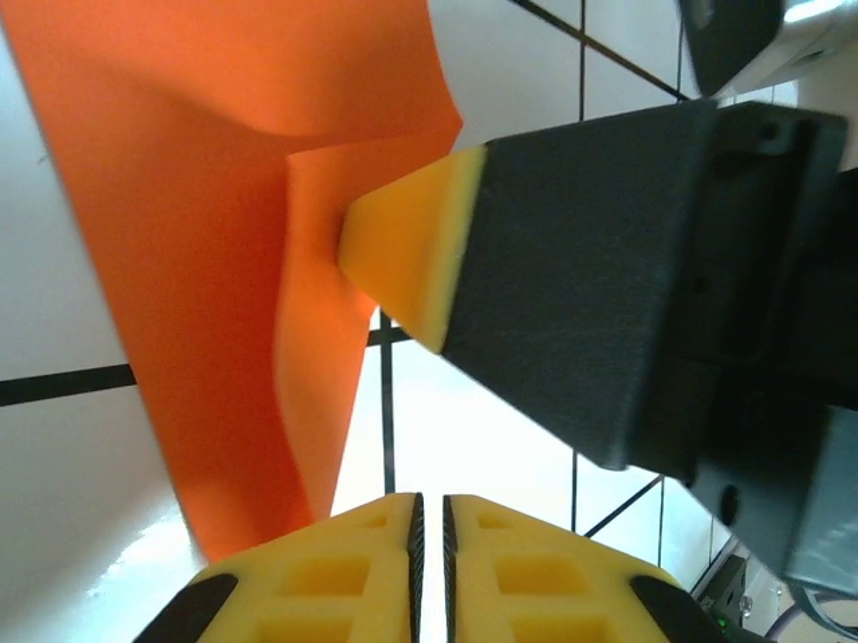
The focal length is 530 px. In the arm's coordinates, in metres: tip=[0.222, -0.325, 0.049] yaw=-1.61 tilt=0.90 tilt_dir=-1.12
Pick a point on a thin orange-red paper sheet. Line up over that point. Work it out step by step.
Thin orange-red paper sheet: at (216, 127)
Going straight down, the gripper lands at: (305, 465)
Error right in the picture ≈ -0.019 m
Error up in the picture ≈ 0.070 m
Picture right, in the arm's axes = (cos(yaw), sin(yaw)) = (cos(-1.61), sin(-1.61)) = (-0.039, -0.999)
Picture up, in the arm's axes = (-sin(yaw), cos(yaw)) = (0.999, -0.039)
Move = error right * picture right + error up * picture up = -0.019 * (-0.039, -0.999) + 0.070 * (0.999, -0.039) = (0.071, 0.016) m
Goal = tip + move = (0.222, -0.325) + (0.071, 0.016) = (0.293, -0.309) m
Distance to move = sqrt(0.071^2 + 0.016^2) = 0.073 m
Lined up to begin with (within 0.02 m)? 0.073 >= 0.02, so no
